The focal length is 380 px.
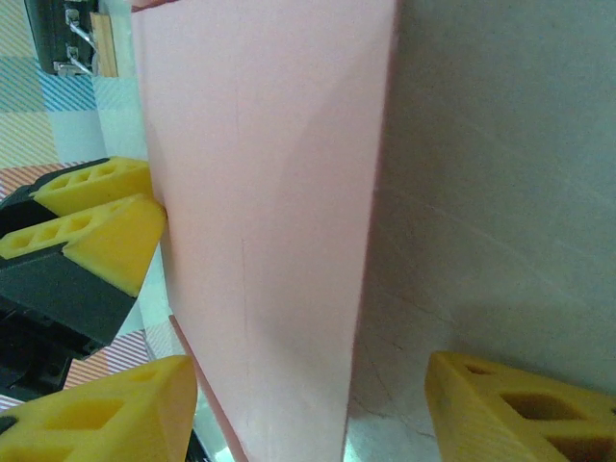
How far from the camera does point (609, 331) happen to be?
67 mm

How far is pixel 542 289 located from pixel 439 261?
2.5 cm

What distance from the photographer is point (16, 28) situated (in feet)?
1.980

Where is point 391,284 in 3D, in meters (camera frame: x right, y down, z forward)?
(0.026, 0.016, 0.113)

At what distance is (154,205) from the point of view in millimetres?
177

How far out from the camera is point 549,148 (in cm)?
6.9

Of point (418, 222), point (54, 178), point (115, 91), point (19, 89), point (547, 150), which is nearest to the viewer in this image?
point (547, 150)

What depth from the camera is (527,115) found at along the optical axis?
0.071 m

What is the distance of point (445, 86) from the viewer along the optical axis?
0.084 meters

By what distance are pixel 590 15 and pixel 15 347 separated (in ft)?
0.699

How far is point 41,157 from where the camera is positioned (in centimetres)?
64.3

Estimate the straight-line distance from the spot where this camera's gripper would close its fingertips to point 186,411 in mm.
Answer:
30

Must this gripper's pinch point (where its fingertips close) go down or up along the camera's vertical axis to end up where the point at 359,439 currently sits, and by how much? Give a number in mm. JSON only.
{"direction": "down", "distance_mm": 45}

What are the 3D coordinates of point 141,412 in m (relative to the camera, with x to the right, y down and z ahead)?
(-0.029, 0.032, 0.066)

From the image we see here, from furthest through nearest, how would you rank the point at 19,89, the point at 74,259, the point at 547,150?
the point at 19,89
the point at 74,259
the point at 547,150

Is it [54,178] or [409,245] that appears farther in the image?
[54,178]

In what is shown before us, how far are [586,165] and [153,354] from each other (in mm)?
728

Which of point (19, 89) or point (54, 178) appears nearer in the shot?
point (54, 178)

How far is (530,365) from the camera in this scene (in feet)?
0.265

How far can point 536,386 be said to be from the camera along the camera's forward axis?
0.233 ft

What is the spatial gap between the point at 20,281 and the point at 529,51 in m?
0.176

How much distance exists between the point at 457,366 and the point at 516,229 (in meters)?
0.031

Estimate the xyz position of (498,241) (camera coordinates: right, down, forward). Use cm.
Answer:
(4.2, 0.2, 8.1)

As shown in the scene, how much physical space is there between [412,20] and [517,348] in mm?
78

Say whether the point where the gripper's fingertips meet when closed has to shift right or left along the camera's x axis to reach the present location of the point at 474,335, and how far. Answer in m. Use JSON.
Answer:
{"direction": "right", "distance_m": 0.040}

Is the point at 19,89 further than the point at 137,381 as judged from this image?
Yes

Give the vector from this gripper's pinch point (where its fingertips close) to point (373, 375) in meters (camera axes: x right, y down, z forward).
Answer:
(0.023, 0.014, 0.037)
